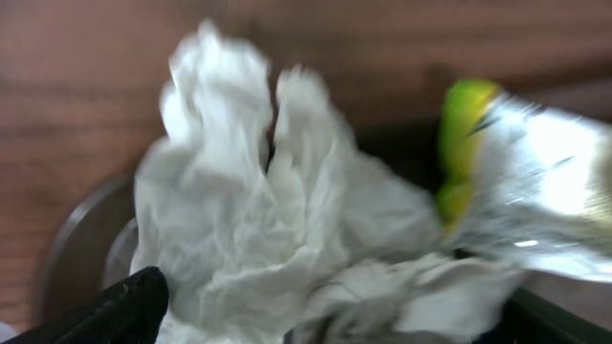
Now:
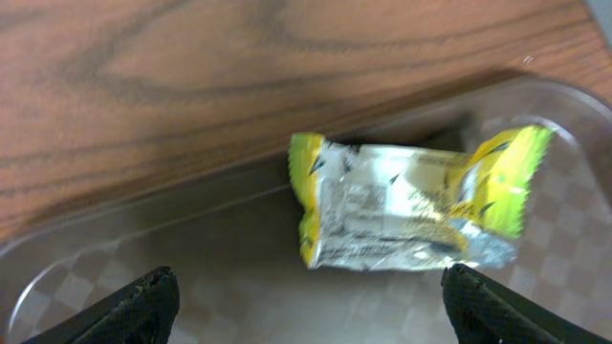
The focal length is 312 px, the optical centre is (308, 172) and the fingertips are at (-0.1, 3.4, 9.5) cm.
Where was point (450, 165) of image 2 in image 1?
out of view
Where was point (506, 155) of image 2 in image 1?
out of view
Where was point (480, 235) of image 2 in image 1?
out of view
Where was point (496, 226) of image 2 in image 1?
out of view
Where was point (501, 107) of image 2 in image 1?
out of view
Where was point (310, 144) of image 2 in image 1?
[478, 95]
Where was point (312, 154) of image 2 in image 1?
[479, 108]
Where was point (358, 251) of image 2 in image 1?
[507, 239]
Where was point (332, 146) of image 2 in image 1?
[509, 101]
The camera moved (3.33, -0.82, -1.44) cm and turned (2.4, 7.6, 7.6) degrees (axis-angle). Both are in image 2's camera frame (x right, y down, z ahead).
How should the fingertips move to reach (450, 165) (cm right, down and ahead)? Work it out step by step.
Same point in image 1: out of view, so can't triangulate
Depth by eye ≈ 13.8 cm
Right of the camera = (x − centre x) × depth ÷ focal length = (450 − 308) × 13.8 ÷ 312 = 6.3 cm
Down from the camera = (y − centre y) × depth ÷ focal length = (165 − 172) × 13.8 ÷ 312 = -0.3 cm
Offset = (right, down, depth) − fingertips = (6.3, -0.3, 13.8) − (-0.1, 3.4, 9.5) = (6.4, -3.7, 4.3) cm
Between the fingers? no
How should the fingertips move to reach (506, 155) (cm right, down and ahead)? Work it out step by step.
Same point in image 1: out of view, so can't triangulate
Depth by eye ≈ 10.8 cm
Right of the camera = (x − centre x) × depth ÷ focal length = (506 − 308) × 10.8 ÷ 312 = 6.9 cm
Down from the camera = (y − centre y) × depth ÷ focal length = (155 − 172) × 10.8 ÷ 312 = -0.6 cm
Offset = (right, down, depth) − fingertips = (6.9, -0.6, 10.8) − (-0.1, 3.4, 9.5) = (7.0, -4.0, 1.3) cm
Between the fingers? no
